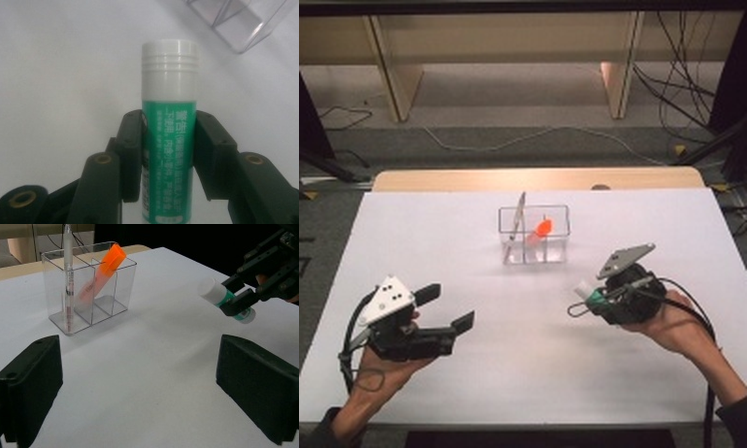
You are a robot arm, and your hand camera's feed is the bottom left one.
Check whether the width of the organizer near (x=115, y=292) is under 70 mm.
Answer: no
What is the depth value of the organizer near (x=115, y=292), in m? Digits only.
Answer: 0.321
